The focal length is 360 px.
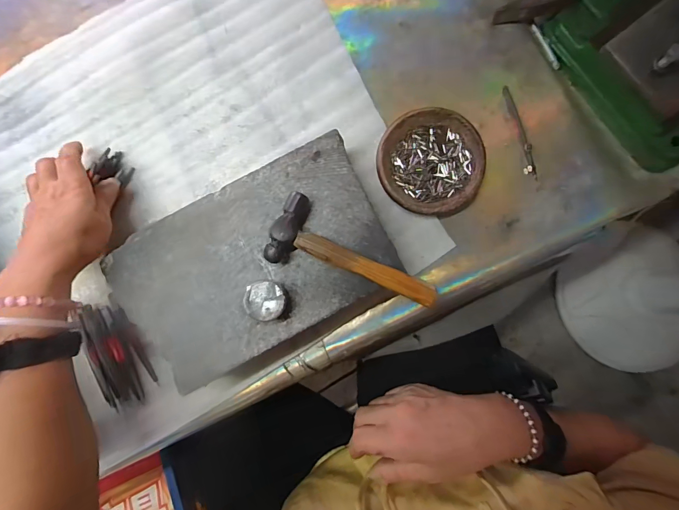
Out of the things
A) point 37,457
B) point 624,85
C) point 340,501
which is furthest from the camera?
point 624,85

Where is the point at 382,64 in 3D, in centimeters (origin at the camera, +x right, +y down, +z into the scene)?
(4.9, -21.9, 41.0)

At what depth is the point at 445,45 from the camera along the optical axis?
0.415 meters

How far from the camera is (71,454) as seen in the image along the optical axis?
0.889ft

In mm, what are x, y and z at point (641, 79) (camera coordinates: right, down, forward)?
(315, -183, 372)

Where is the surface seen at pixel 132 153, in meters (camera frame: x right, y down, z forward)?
(-0.228, -0.112, 0.393)

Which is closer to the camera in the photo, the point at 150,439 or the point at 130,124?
the point at 150,439

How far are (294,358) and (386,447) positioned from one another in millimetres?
127

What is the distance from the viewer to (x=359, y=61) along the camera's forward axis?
41.0 cm

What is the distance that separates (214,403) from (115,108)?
337mm

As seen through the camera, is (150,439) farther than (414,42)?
No

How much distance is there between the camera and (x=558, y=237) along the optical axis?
39.5 centimetres

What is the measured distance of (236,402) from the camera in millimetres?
370

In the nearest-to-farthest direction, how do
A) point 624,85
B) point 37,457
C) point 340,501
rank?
1. point 37,457
2. point 340,501
3. point 624,85

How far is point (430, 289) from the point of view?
31.6 centimetres

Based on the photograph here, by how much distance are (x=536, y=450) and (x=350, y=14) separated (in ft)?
1.571

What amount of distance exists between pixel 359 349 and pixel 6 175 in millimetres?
425

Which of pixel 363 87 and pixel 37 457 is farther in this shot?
pixel 363 87

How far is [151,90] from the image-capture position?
397 millimetres

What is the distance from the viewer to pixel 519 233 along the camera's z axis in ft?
1.269

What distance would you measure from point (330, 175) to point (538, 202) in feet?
0.767

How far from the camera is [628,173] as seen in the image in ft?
1.322

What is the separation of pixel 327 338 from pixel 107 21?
422 mm
